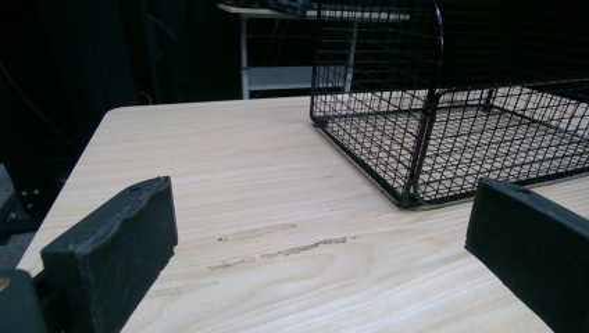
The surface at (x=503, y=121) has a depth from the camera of 440 millimetres.
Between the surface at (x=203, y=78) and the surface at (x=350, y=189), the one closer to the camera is the surface at (x=350, y=189).
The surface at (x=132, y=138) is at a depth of 347 millimetres.
